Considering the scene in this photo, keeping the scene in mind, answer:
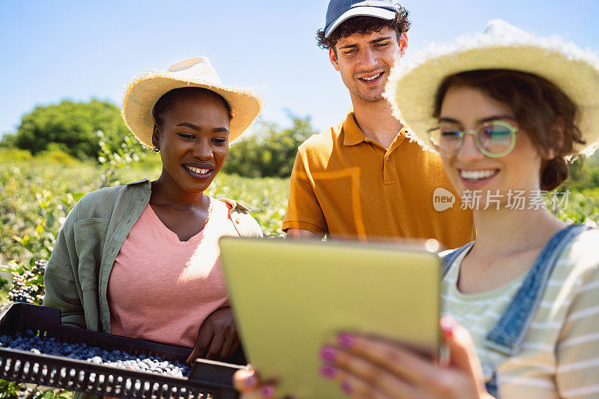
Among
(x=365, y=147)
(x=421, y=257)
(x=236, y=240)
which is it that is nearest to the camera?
(x=421, y=257)

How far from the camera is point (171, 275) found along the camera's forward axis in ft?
7.61

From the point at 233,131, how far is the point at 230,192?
10.5ft

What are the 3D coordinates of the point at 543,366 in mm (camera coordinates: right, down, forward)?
(632, 431, 1189)

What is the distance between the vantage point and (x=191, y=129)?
2.45 m

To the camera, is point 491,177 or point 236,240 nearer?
point 236,240

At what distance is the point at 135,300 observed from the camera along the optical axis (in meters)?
2.31

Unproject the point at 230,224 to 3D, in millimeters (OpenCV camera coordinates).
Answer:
(-397, 142, 2637)

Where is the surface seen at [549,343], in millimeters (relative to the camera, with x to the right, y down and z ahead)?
(643, 372, 1185)

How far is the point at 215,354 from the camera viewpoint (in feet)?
6.85

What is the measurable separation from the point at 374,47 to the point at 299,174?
0.94 meters

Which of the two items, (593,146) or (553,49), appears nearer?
(553,49)

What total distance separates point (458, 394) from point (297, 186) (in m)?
2.20

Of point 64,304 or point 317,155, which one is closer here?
point 64,304

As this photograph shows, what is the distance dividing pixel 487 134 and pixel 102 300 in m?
1.93

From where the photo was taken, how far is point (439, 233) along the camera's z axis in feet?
9.14

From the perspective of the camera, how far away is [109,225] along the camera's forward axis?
2400 millimetres

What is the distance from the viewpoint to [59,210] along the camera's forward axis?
4.31 metres

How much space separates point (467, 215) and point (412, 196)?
0.34 meters

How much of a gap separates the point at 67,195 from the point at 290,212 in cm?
213

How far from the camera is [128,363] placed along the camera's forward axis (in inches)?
72.9

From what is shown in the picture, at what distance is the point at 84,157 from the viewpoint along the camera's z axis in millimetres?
45312

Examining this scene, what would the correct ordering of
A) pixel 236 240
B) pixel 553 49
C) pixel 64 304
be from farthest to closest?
pixel 64 304
pixel 553 49
pixel 236 240
